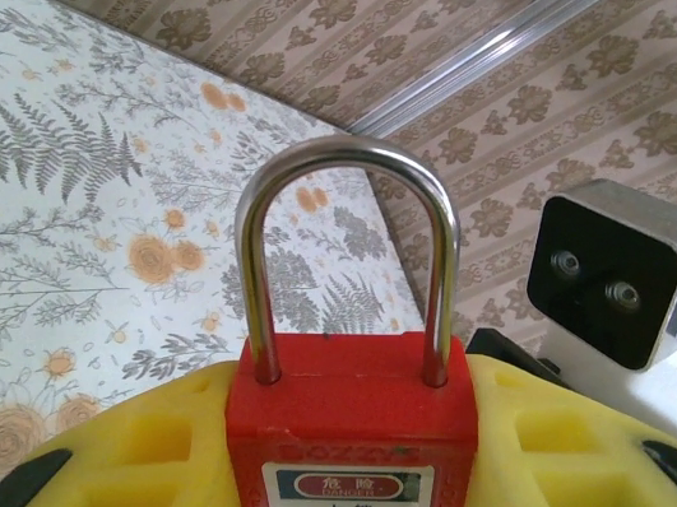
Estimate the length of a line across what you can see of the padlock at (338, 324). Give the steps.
True span ≈ 3.1 cm
Endpoints: (247, 324), (450, 324)
Apparent span = 450 - 247 = 203 px
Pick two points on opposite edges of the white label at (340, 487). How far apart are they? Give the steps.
True span ≈ 2.6 cm
Endpoints: (265, 487), (431, 487)
Apparent span = 431 - 265 = 166 px
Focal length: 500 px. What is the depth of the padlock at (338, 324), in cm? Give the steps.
Depth = focal length * true span / apparent span = 500 * 3.1 / 203 = 7.6 cm
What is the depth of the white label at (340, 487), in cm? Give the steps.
Depth = focal length * true span / apparent span = 500 * 2.6 / 166 = 7.8 cm
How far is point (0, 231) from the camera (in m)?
0.34
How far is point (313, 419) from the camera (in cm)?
7.2
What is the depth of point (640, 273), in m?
0.13
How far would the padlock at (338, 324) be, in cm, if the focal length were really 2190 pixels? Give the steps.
Depth = focal length * true span / apparent span = 2190 * 3.1 / 203 = 33.4 cm
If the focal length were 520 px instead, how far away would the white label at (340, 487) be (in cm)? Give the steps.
Depth = focal length * true span / apparent span = 520 * 2.6 / 166 = 8.1 cm
